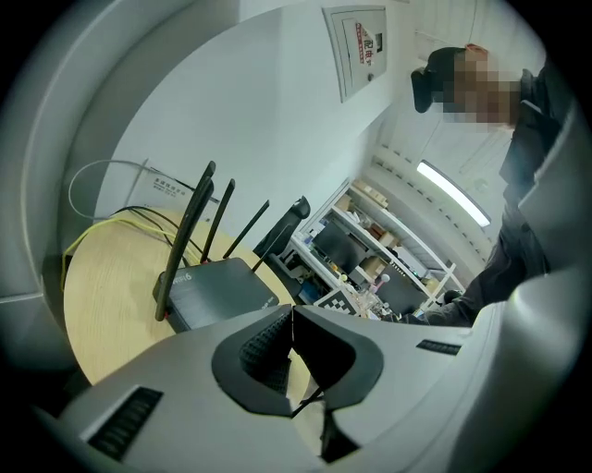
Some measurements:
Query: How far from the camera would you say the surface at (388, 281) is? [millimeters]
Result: The camera is 1222 millimeters from the surface at (388, 281).
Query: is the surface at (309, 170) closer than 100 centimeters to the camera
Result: Yes
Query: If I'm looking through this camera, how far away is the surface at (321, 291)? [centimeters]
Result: The depth is 217.4 centimeters.
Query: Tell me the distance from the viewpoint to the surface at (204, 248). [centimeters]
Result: It's roughly 26.1 centimeters from the lens.
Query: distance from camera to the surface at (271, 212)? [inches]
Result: It's 34.4 inches away.
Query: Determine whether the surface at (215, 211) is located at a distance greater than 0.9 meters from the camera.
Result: No
